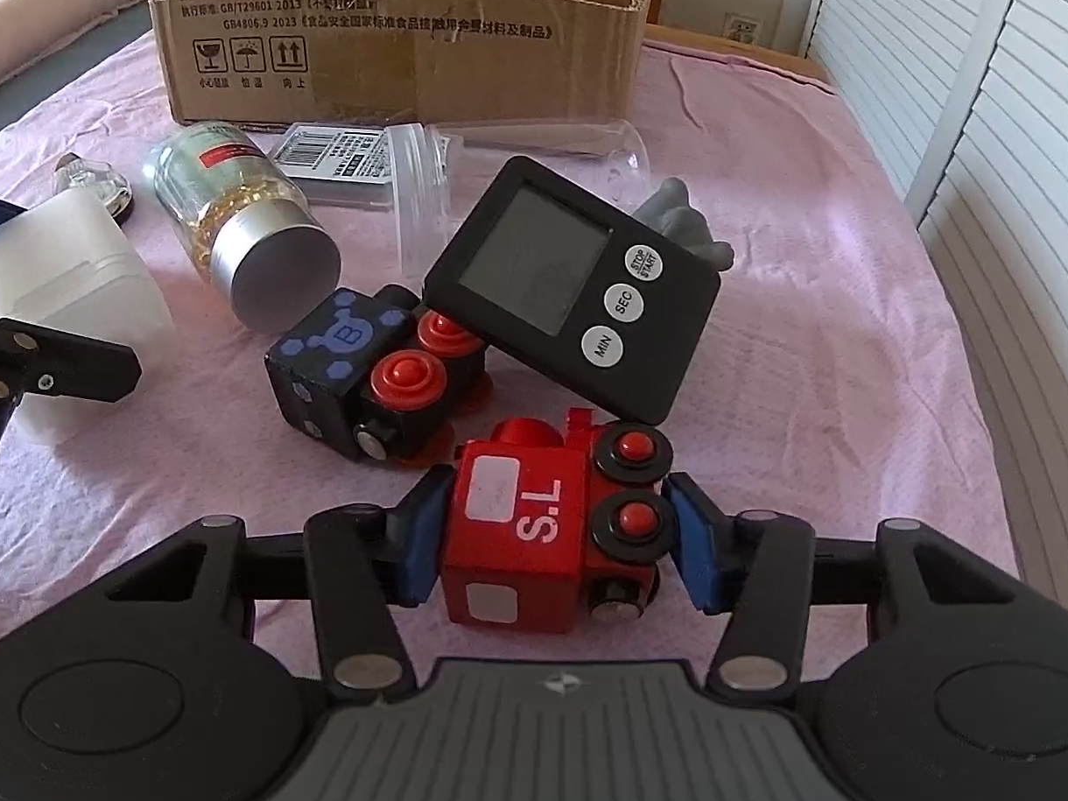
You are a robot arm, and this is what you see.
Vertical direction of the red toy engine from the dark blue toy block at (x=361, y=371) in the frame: down
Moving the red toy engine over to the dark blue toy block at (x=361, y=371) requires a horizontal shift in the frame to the left.
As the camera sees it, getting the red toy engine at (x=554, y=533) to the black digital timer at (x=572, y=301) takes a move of 0 cm to the right, 5 cm up and 5 cm forward.
